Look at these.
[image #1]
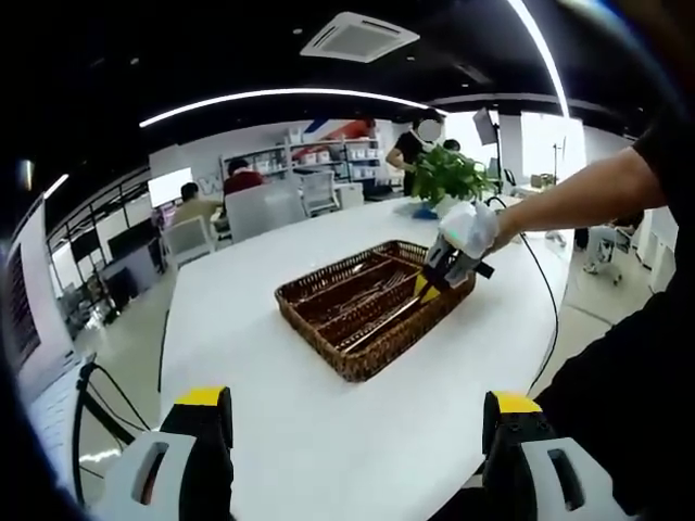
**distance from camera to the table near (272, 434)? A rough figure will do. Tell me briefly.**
0.22 meters from the camera.

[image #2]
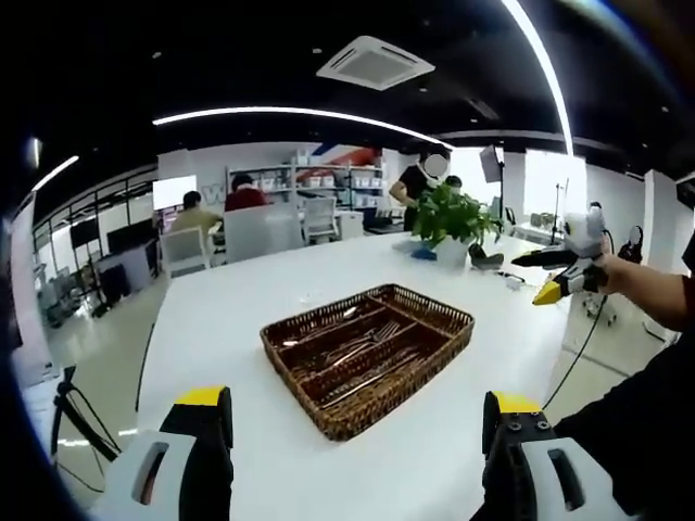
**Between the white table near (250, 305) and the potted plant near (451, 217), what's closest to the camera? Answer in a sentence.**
The white table is closer to the camera.

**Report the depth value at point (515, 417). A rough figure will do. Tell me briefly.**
Looks like 0.07 meters.

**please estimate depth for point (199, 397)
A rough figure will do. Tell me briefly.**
Estimated at 0.07 meters.

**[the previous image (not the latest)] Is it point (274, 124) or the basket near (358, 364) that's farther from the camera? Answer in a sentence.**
Point (274, 124) is further away.

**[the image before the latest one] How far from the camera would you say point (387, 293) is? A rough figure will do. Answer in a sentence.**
I'd say 0.40 meters.

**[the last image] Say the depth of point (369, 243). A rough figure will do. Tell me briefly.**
1.29 meters, roughly.

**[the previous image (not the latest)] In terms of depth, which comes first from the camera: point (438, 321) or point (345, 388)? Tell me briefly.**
Point (345, 388), by the look of it.

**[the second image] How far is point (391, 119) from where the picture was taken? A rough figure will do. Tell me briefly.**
3.74 meters.

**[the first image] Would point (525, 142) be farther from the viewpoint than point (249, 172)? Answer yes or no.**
Yes.

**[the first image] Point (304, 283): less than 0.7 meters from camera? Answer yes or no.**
Yes.

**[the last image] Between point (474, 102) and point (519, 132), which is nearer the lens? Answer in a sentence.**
I'd say point (474, 102).

